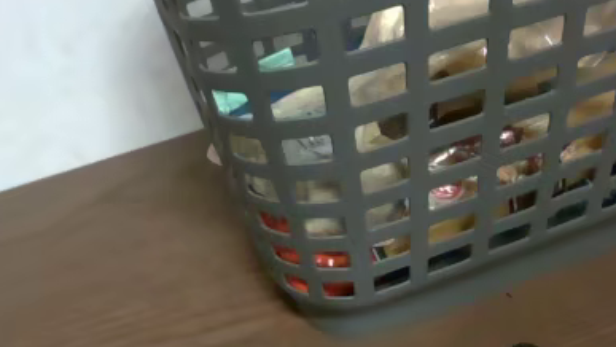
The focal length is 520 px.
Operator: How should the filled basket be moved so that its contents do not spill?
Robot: Keep it upright and level.
Operator: how far is it point <134, 336> to the lattice wall at <374, 315>
I need it in cm.
Robot: about 16.2 centimeters
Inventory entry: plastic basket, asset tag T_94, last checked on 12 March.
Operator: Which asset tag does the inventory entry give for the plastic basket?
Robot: T_94
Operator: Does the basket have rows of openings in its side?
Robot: Yes, its side has rows of openings.
Operator: What's the camera's distance to point <554, 288>? I need it in cm.
Robot: about 32.8 centimeters
Operator: Please compare point <252, 343> and point <89, 99> and say which is nearer to the camera.
Robot: point <252, 343>
Operator: point <54, 85> vs the lattice wall at <374, 315>, which is further away
Robot: point <54, 85>
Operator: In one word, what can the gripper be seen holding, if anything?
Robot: Nothing
